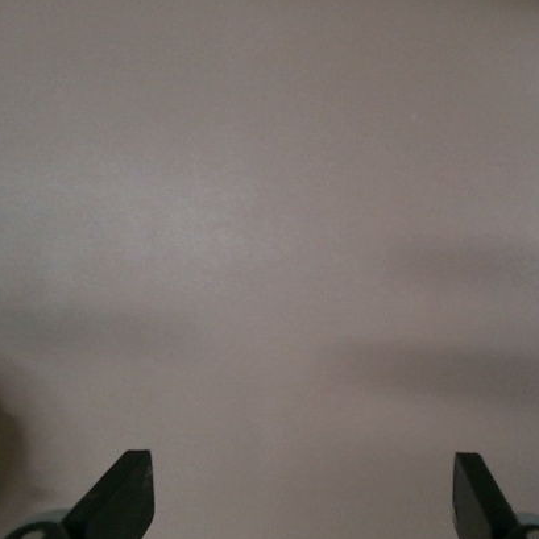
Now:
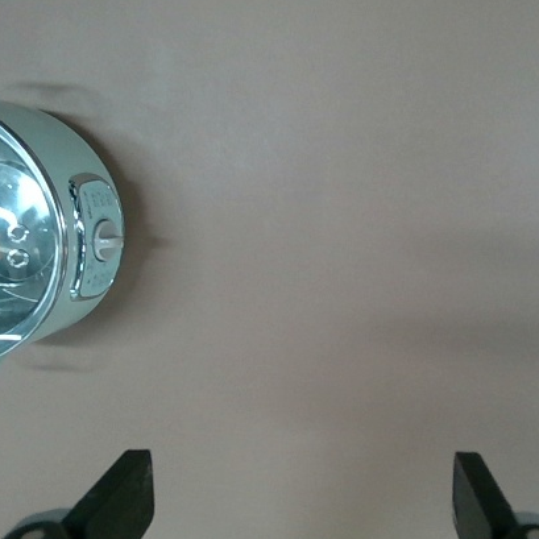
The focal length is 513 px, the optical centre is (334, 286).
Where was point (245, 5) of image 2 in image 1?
[168, 206]
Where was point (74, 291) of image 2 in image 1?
out of view
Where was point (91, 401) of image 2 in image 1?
out of view
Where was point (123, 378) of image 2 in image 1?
out of view
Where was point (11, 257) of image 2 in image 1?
out of view
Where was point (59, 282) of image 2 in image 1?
out of view
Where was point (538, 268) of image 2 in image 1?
out of view
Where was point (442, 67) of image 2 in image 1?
[423, 292]
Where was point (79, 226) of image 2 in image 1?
out of view
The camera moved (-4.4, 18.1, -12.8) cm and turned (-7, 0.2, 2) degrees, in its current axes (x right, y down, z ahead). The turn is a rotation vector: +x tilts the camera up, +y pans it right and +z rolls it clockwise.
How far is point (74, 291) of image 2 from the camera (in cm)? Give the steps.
In image 1: out of view, so can't triangulate
Depth ~ 46.7 cm
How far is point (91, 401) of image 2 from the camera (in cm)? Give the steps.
In image 1: out of view, so can't triangulate
Depth ~ 61.1 cm
